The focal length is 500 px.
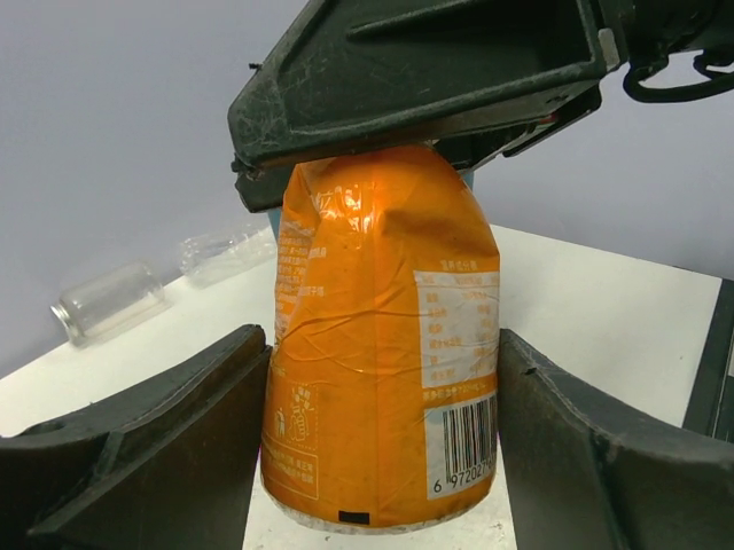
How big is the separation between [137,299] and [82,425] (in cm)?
70.0

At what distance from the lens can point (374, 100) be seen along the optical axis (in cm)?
11.1

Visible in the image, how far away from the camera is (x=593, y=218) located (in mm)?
787

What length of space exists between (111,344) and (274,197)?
2.017 feet

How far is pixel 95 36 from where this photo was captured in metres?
0.629

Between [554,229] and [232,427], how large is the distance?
2.667 feet

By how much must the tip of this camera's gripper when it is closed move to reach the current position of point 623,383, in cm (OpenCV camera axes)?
(27.4, 9.9, 36.8)

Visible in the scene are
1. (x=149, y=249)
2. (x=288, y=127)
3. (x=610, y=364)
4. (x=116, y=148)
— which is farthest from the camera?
(x=149, y=249)

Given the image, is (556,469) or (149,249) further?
(149,249)

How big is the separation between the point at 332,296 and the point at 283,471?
0.140ft

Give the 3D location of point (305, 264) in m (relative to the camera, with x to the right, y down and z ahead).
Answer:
(-0.014, -0.003, 0.116)

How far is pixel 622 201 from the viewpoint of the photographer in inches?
29.36

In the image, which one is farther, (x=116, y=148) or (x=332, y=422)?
(x=116, y=148)

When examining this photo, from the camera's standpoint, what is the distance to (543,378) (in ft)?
0.319

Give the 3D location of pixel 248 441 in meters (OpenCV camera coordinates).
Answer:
(-0.029, 0.041, 0.123)

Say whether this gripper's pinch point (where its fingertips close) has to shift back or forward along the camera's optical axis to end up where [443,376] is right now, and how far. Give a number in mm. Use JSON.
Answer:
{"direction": "back", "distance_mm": 40}

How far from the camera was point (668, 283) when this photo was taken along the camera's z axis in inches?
25.76

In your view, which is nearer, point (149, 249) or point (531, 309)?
point (531, 309)

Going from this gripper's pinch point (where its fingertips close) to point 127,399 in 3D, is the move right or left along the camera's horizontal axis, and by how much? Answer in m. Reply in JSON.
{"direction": "left", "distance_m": 0.047}

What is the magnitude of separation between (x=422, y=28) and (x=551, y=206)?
0.771 m

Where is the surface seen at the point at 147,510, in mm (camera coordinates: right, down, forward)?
(-33, 36, 77)

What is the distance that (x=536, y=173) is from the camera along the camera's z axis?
810 millimetres

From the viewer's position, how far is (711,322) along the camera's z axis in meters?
0.581

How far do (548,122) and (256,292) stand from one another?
2.100 ft

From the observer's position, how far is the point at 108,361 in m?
0.644

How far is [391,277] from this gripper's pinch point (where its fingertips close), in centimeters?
4.6

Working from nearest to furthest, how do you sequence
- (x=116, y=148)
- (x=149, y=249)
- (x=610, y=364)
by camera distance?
(x=610, y=364), (x=116, y=148), (x=149, y=249)
